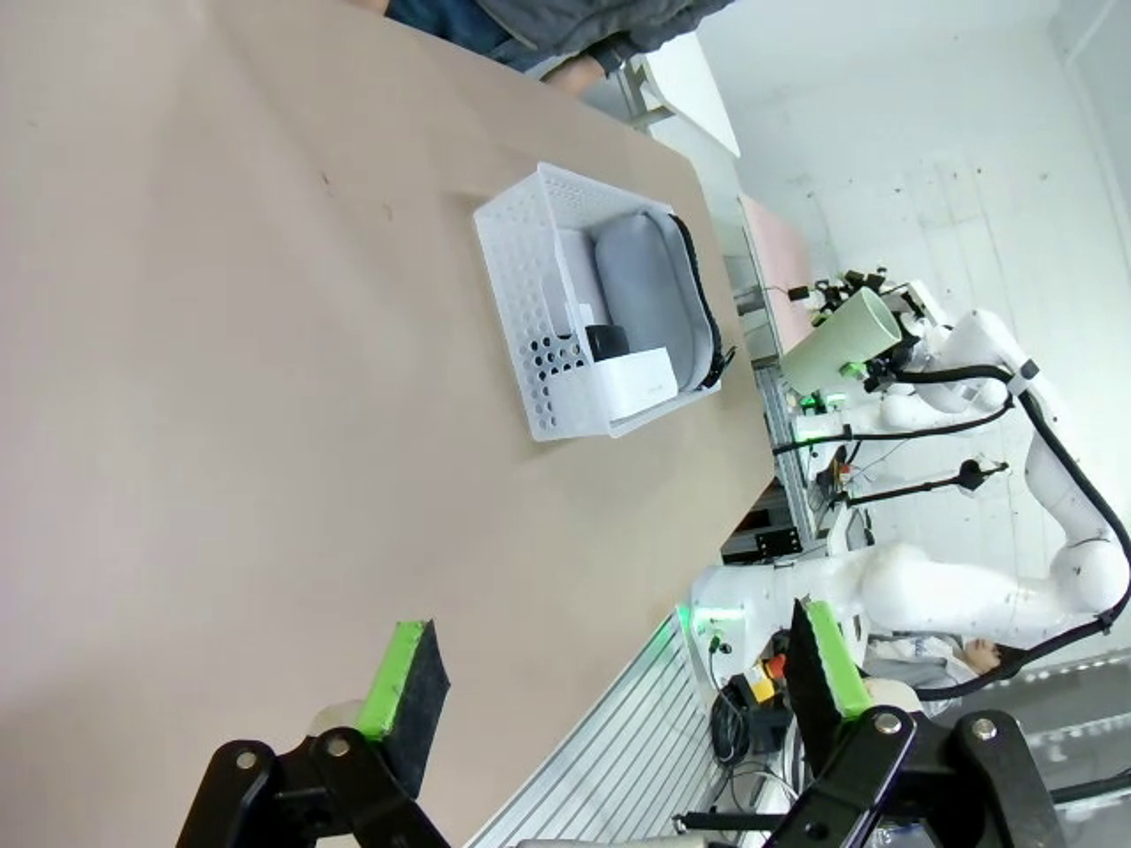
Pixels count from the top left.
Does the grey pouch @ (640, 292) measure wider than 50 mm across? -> yes
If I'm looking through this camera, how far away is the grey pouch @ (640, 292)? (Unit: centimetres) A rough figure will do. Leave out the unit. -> 63
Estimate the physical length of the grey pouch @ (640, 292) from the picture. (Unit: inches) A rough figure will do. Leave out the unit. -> 7
